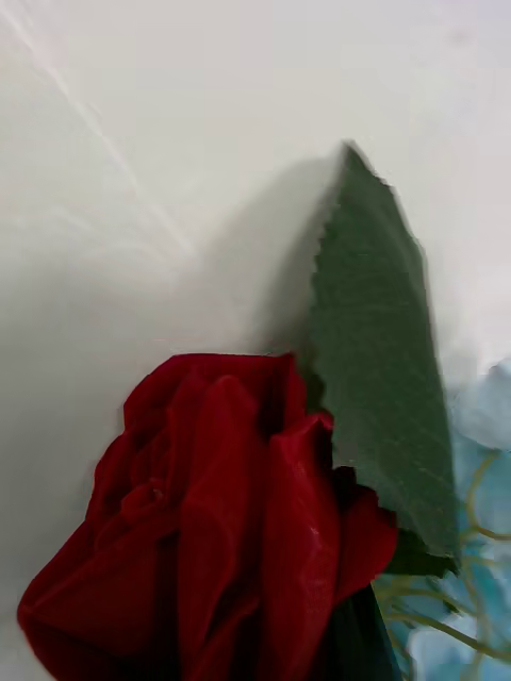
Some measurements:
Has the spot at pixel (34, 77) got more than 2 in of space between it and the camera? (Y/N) Y.
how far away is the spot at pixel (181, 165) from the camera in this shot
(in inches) Depth: 3.7 in.
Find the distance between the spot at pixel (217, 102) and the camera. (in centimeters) Around 9.5 cm.
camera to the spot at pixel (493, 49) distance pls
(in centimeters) Close to 13.4 cm.
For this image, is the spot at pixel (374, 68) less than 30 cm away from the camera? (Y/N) Y.
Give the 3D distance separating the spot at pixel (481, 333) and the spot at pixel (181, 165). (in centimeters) 13.2 cm or so.
